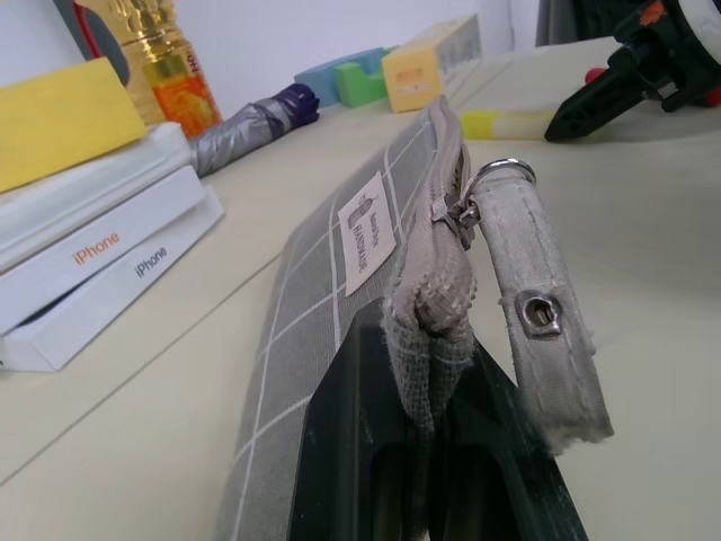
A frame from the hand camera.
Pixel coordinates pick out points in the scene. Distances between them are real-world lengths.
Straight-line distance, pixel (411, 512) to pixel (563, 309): 0.04 metres.
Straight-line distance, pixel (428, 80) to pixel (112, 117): 0.31 metres.
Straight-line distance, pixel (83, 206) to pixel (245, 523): 0.23 metres.
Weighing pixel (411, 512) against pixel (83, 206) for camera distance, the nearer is pixel (411, 512).
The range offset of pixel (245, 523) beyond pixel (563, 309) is 0.05 metres.
